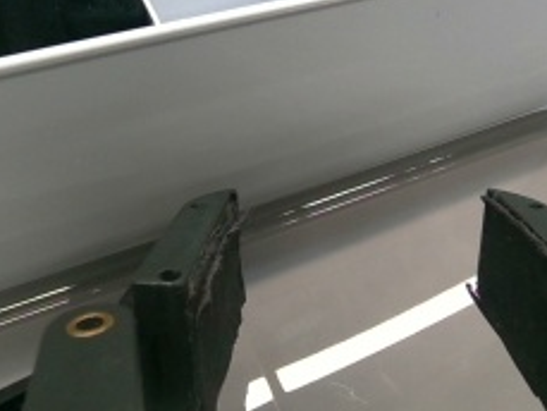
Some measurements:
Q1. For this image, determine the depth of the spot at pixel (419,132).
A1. 0.171 m

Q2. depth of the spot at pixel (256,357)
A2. 0.141 m

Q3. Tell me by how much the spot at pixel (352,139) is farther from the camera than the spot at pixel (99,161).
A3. 0.037 m

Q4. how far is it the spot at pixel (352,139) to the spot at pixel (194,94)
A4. 0.059 m

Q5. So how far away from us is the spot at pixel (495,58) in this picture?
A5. 0.154 m

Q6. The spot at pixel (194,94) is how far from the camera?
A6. 0.115 m

